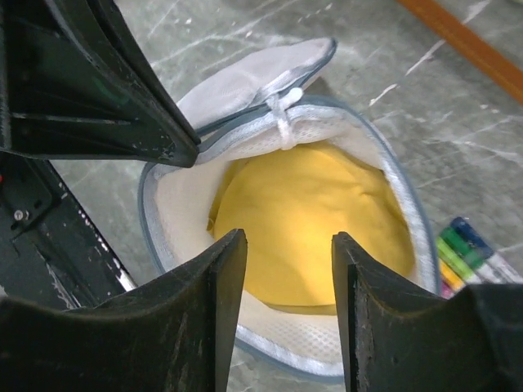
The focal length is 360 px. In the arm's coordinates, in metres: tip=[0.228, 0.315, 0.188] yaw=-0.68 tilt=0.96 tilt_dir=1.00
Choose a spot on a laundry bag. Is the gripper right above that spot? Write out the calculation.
Laundry bag: pixel (253, 114)
Spot straight below the gripper: (319, 232)
Error right in the picture ≈ -0.031 m
Error up in the picture ≈ 0.070 m
Picture right, in the arm's axes = (cos(yaw), sin(yaw)) = (cos(-0.68), sin(-0.68)) = (0.778, -0.629)
Picture up, in the arm's axes = (-sin(yaw), cos(yaw)) = (0.629, 0.778)
Move = error right * picture right + error up * picture up = -0.031 * (0.778, -0.629) + 0.070 * (0.629, 0.778) = (0.020, 0.074) m
New position = tip + move = (0.228, 0.315) + (0.020, 0.074) = (0.248, 0.389) m
Length of the move = sqrt(0.020^2 + 0.074^2) = 0.077 m
Lined up (within 0.02 m)? 0.077 >= 0.02, so no
